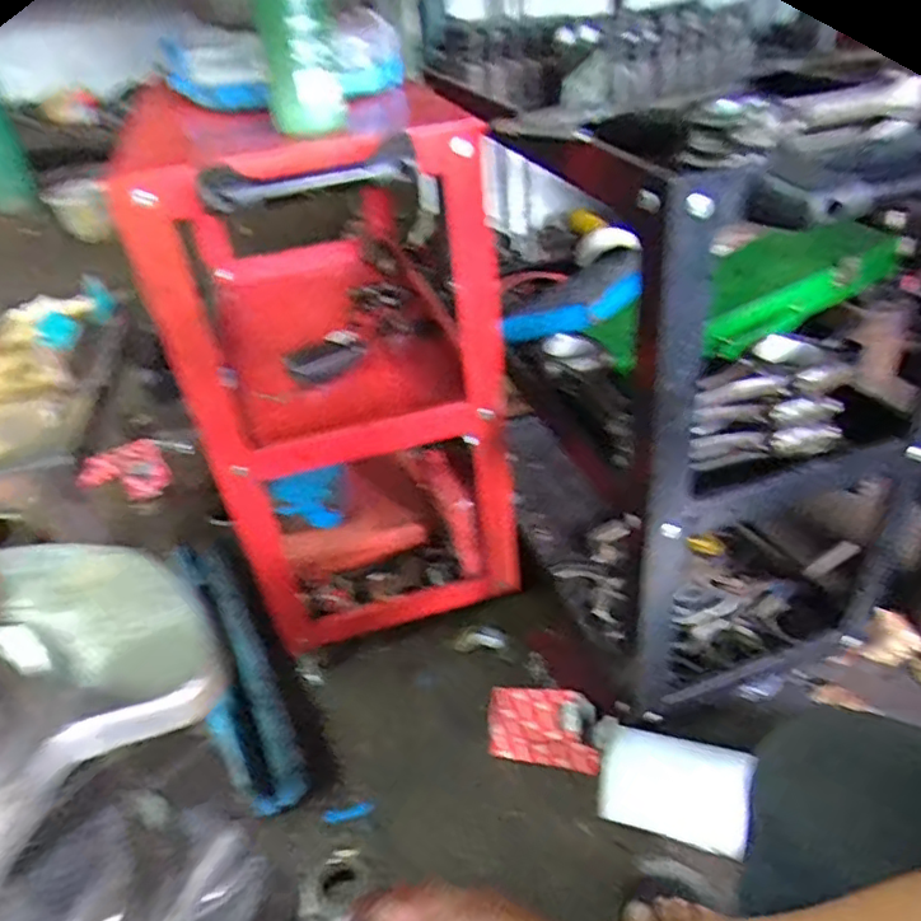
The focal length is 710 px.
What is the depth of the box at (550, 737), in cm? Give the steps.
Edge pixels: (488, 751), (598, 751)
Real size ~ 14.1 cm
Apparent size = 598 - 488 = 110 px
Depth = focal length * real size / apparent size = 710 * 14.1 / 110 = 91.0 cm
